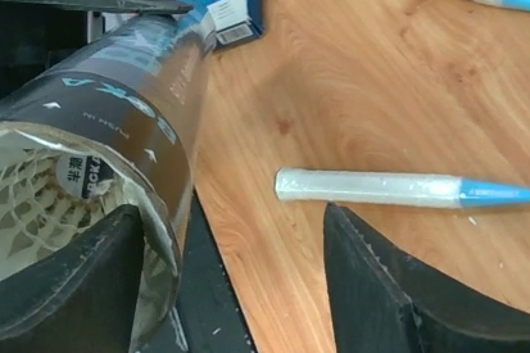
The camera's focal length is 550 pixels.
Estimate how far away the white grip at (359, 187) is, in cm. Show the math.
True size ≈ 15.5 cm
Edges: (276, 184), (460, 192)
Size in the image = sqrt((460 - 276)^2 + (192 - 184)^2) = 184 px
Depth = focal length * true size / size in the image = 550 * 15.5 / 184 = 46.3 cm
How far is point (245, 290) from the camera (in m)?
0.508
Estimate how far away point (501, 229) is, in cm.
40.6
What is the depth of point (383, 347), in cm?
8.5
